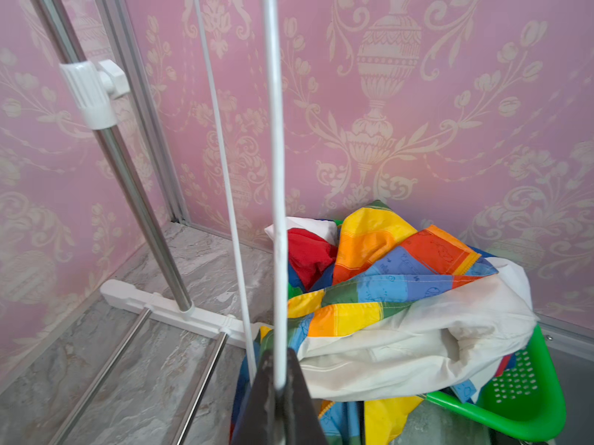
### which is deeper the rainbow patchwork jacket at (x=388, y=277) or the spot at pixel (x=434, y=167)
the spot at pixel (x=434, y=167)

### From the viewpoint of this shot, is the spot at pixel (x=0, y=254) under 90 centimeters away? True or false?
true

### Which is at a greater distance from the camera, the spot at pixel (x=567, y=210) or the spot at pixel (x=142, y=270)?
the spot at pixel (x=142, y=270)

### Which has the lower depth value, the spot at pixel (x=175, y=359) or the spot at pixel (x=294, y=328)?
the spot at pixel (x=294, y=328)

### What is the distance between the camera and the spot at pixel (x=301, y=229)? I need it in centimeters.
41.6 centimeters

### Quick check: how far is the spot at pixel (x=567, y=210) from the rainbow patchwork jacket at (x=388, y=277)? I need it in centimeters.
30.9 centimeters

